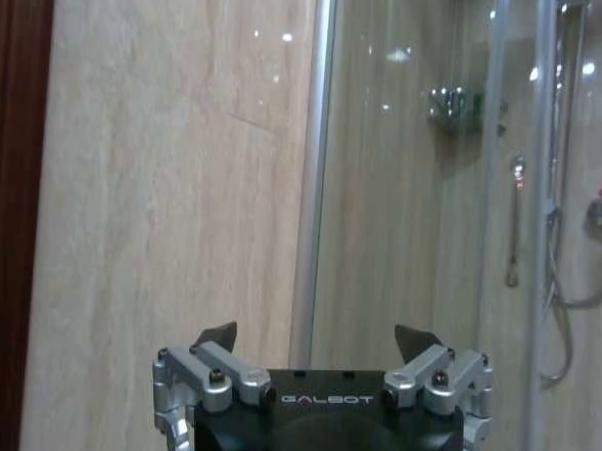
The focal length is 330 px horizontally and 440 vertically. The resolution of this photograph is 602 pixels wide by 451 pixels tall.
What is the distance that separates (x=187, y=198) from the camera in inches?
22.09

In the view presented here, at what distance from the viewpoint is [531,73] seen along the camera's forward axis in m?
0.515

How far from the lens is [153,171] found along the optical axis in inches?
20.53

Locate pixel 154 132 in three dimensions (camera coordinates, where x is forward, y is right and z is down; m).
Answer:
(0.521, -0.230, -0.110)

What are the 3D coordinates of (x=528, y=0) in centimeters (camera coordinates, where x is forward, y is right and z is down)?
(52.3, 35.9, -26.6)

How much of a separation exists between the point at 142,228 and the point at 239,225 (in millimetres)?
177

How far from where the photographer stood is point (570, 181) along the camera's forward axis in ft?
3.410

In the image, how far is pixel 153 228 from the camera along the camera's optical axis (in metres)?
0.525

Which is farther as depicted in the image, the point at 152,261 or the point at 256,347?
the point at 256,347

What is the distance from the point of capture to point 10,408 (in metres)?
0.399

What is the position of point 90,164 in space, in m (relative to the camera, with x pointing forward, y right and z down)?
(0.461, -0.294, -0.064)

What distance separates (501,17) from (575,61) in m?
0.766

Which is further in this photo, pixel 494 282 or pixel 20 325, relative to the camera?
pixel 494 282

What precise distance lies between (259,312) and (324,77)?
0.411 m

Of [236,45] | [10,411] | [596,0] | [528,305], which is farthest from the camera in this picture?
[596,0]

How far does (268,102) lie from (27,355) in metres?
0.487

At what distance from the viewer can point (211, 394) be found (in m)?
0.121

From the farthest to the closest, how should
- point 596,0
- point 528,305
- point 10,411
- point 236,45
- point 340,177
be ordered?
point 596,0 → point 340,177 → point 236,45 → point 528,305 → point 10,411

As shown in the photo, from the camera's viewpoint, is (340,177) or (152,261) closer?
(152,261)

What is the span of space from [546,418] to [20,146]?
1.340m

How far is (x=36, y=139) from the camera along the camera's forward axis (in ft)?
1.330

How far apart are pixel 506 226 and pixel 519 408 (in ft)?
0.665

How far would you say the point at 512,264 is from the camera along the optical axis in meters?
0.501
